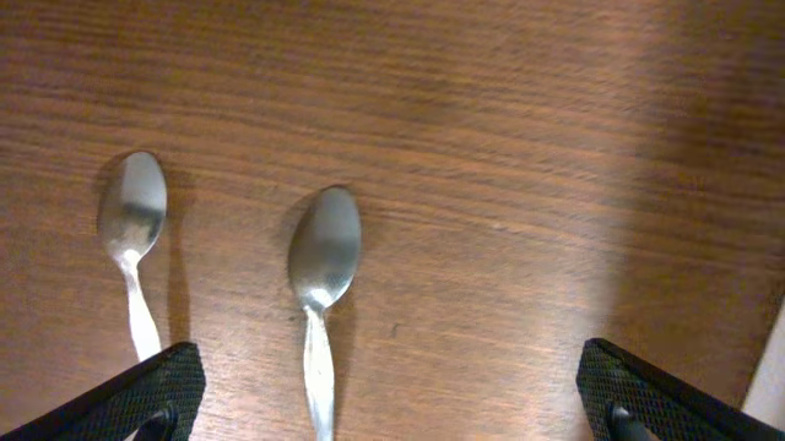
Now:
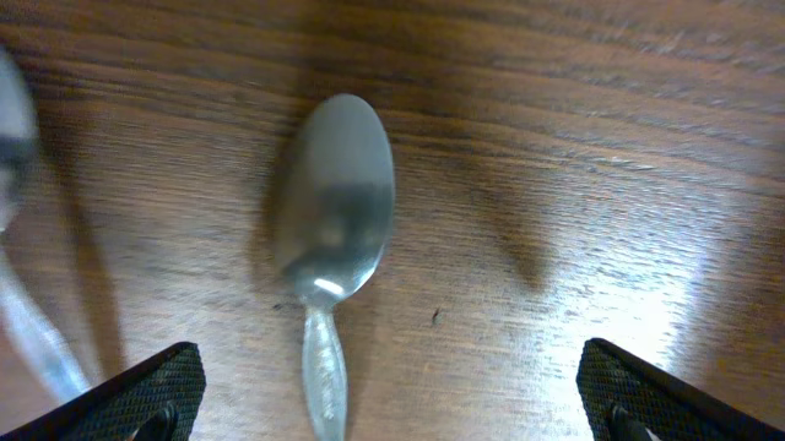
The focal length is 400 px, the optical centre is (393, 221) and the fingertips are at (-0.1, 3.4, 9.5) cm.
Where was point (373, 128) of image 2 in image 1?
[350, 206]
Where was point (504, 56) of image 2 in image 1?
[423, 168]
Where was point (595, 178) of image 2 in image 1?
[486, 237]
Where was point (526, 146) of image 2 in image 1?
[441, 217]
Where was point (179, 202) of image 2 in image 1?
[237, 248]
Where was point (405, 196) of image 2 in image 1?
[371, 246]
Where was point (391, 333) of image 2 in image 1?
[365, 340]
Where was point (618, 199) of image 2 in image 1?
[503, 251]
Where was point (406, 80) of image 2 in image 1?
[369, 180]
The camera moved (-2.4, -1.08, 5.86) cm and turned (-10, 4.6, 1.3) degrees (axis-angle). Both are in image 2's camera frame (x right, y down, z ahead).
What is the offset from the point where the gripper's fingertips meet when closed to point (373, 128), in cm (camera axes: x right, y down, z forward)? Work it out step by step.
In image 1: (350, 206)
Lens distortion: small
Without the rotation = (350, 206) rotated by (10, -4.6, -1.3) degrees = (315, 136)
Shift in x = 315 − 373 = -58 px
Pixels from centre = 315 − 393 = -78 px
Depth = (focal length × move right − pixels from centre × move ahead) / shift = (400 × (-2.4) − (-78) × 5.86) / (-58) = (-960 − (-457.08)) / (-58) = -502.92 / (-58) = 8.7 cm
Right of the camera = (x − centre x) × depth / focal length = (373 − 393) × 8.7 / 400 = -0.4 cm
Down from the camera = (y − centre y) × depth / focal length = (128 − 221) × 8.7 / 400 = -2.0 cm
From the fingertips = (right, down, depth) − fingertips = (-0.4, -2.0, 8.7) − (-0.1, 3.4, 9.5) = (-0.3, -5.4, -0.8) cm
Between the fingers? no
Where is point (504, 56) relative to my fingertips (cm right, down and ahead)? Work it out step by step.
In image 1: (423, 168)
Lens distortion: small
Without the rotation = (423, 168) rotated by (10, -4.6, -1.3) degrees = (389, 94)
Shift in x = 389 − 504 = -115 px
Pixels from centre = 389 − 393 = -4 px
Depth = (focal length × move right − pixels from centre × move ahead) / shift = (400 × (-2.4) − (-4) × 5.86) / (-115) = (-960 − (-23.44)) / (-115) = -936.56 / (-115) = 8.1 cm
Right of the camera = (x − centre x) × depth / focal length = (504 − 393) × 8.1 / 400 = 2.2 cm
Down from the camera = (y − centre y) × depth / focal length = (56 − 221) × 8.1 / 400 = -3.3 cm
From the fingertips = (right, down, depth) − fingertips = (2.2, -3.3, 8.1) − (-0.1, 3.4, 9.5) = (2.3, -6.7, -1.4) cm
Between the fingers? no
